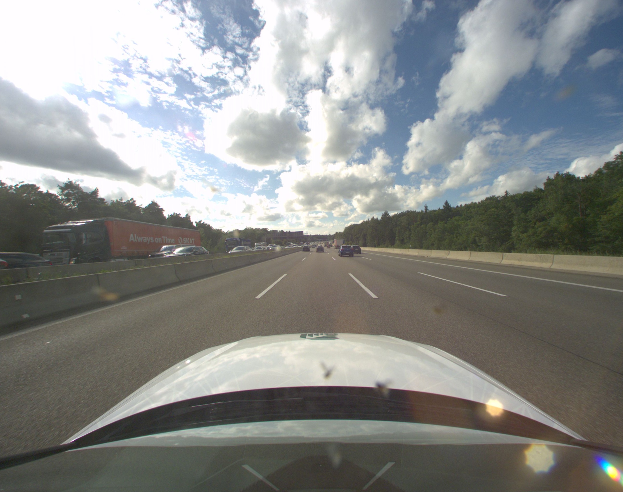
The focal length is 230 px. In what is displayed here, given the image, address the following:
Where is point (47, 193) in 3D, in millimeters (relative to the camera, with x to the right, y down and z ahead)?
(-58897, -11062, 51182)

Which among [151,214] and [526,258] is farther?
[151,214]

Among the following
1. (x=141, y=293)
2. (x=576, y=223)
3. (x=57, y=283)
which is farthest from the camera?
(x=576, y=223)

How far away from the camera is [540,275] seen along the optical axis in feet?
35.1

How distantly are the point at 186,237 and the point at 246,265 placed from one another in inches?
577

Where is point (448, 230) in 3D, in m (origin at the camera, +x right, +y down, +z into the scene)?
(42.39, -4.59, 74.56)

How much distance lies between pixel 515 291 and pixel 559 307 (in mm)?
1978

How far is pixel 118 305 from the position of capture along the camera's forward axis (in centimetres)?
628

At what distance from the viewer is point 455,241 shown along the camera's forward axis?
2623 inches

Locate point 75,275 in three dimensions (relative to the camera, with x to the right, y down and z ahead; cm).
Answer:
(-725, 91, 702)

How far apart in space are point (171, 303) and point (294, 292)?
3503 mm

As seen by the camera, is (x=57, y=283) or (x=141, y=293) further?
(x=141, y=293)

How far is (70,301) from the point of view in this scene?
5871mm

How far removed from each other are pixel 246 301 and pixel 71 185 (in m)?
66.4

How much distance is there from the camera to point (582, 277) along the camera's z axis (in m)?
9.92

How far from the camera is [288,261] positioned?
23.3m

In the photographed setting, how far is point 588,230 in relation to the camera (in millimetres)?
45760

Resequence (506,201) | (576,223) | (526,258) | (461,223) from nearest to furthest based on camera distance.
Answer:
(526,258) → (576,223) → (506,201) → (461,223)

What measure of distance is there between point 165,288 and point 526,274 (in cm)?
1570

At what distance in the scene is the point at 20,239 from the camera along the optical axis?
37.8 meters

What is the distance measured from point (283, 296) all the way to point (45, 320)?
17.3 feet

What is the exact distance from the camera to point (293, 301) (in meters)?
6.41

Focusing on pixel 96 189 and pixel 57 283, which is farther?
pixel 96 189
